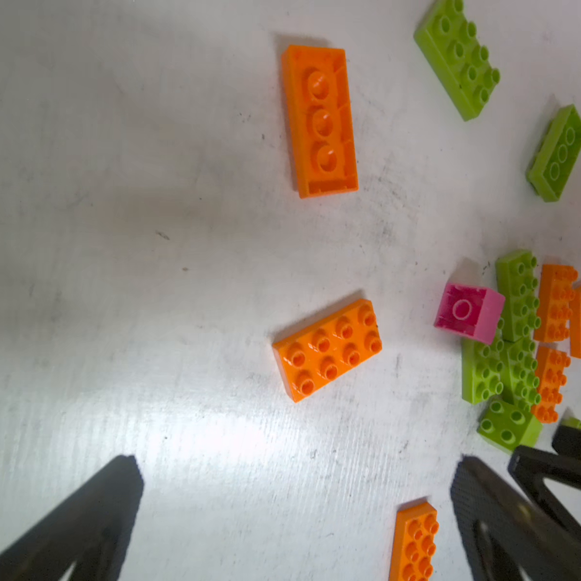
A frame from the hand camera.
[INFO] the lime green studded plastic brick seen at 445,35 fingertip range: 22.7 cm
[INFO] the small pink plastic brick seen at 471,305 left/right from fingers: Right 11.4 cm
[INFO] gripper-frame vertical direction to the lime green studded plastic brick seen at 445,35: Up
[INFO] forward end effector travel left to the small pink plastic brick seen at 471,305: 12.3 cm
